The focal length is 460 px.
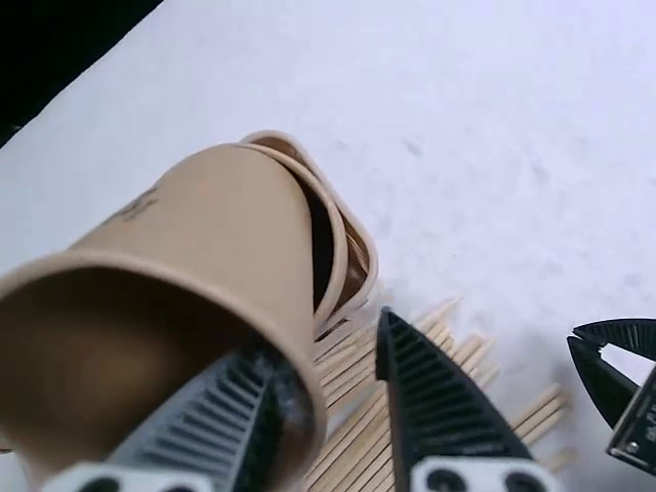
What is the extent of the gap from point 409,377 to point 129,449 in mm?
57

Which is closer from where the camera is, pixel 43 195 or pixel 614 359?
pixel 614 359

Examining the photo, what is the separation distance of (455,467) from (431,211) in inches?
9.99

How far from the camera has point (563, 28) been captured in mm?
324

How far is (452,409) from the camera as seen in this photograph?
0.092 metres

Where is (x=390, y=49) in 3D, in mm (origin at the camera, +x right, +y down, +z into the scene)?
(45, -146, 342)

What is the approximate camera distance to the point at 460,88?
0.328m

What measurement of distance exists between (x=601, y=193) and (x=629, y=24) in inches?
4.85

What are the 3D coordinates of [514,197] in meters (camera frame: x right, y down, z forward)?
(0.123, -0.034, 0.310)

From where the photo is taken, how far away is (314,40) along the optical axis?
354mm

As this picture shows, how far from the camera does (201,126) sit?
1.181 ft

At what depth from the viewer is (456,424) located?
0.291ft

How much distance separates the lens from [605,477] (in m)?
0.275

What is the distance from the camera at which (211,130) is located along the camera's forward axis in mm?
358

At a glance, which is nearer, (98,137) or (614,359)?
(614,359)

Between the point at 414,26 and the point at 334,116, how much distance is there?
0.291 ft
